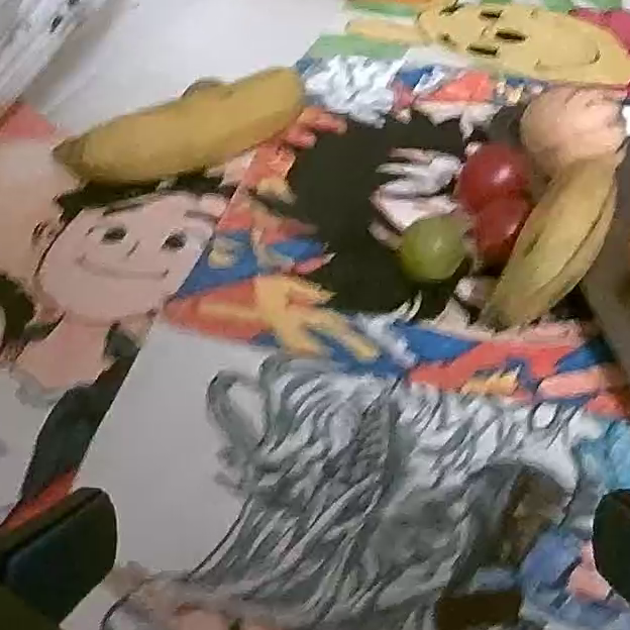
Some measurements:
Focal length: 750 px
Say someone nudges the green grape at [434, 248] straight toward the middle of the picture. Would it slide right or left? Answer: left
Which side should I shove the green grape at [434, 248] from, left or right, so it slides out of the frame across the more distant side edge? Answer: right
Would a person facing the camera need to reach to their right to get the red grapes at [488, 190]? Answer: no
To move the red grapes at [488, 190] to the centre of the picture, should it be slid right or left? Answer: left
